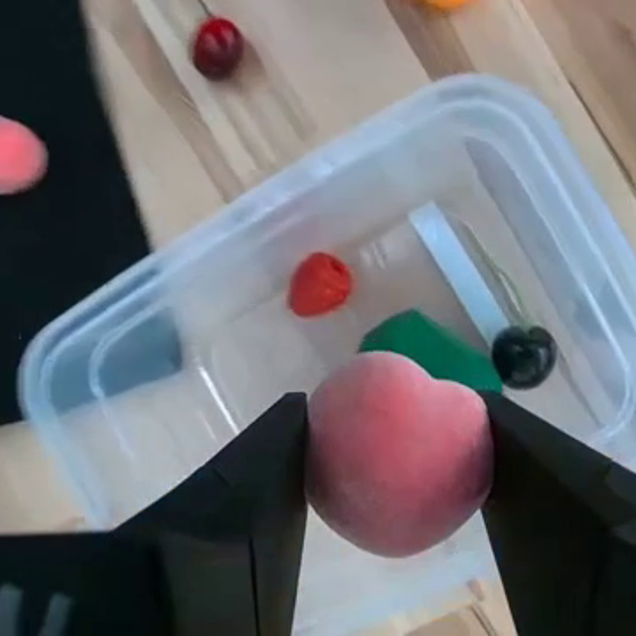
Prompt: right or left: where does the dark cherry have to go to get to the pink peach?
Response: Left.

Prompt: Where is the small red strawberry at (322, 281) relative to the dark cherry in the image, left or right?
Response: Left.

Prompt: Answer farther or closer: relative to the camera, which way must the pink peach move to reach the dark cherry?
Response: Farther.

